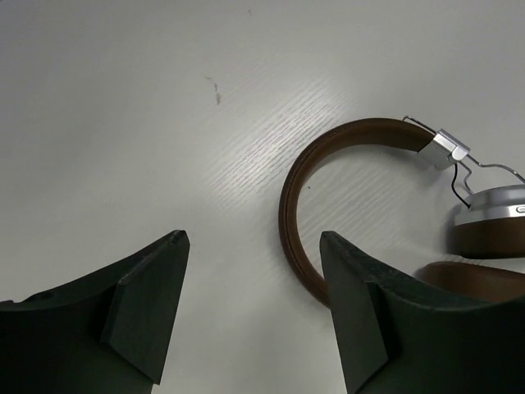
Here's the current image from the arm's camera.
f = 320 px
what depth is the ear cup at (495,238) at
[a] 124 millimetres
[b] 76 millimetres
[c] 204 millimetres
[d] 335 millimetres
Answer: c
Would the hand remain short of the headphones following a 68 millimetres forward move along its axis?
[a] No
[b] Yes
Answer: a
